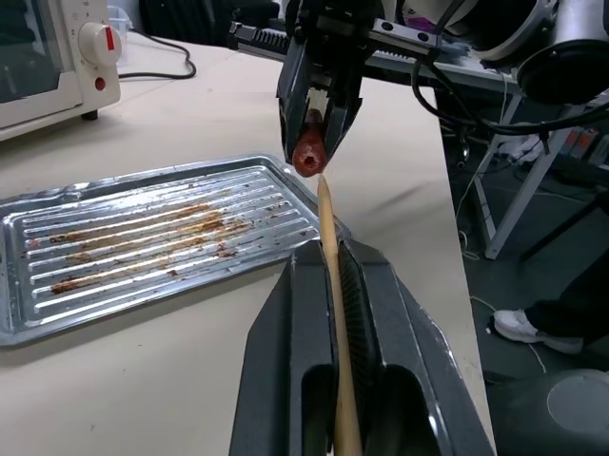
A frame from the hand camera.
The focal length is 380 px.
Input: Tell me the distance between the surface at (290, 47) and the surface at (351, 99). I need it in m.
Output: That's roughly 0.049 meters.
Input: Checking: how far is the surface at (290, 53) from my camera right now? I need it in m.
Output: That's 0.222 meters.
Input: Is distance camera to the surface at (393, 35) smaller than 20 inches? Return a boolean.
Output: true
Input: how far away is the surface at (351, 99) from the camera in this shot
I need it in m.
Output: Approximately 0.220 meters.
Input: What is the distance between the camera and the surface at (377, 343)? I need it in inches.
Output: 2.4 inches.
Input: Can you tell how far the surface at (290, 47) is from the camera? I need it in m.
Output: I'd estimate 0.225 meters.
